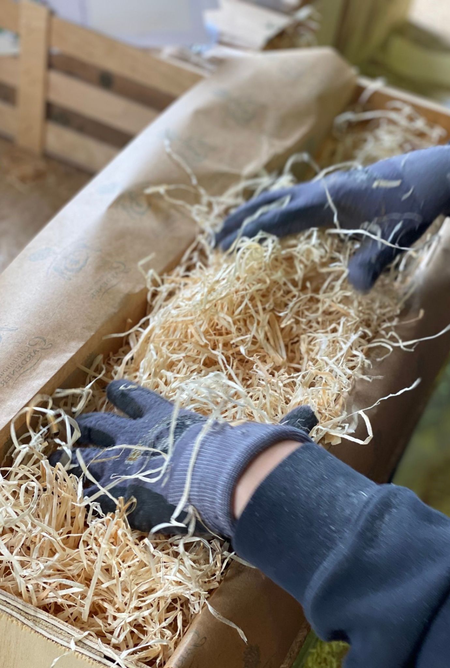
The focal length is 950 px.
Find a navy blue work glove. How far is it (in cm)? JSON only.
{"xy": [147, 464], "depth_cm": 84.3}
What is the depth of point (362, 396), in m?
0.923
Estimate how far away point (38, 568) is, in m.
0.808
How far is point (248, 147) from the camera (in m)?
1.207
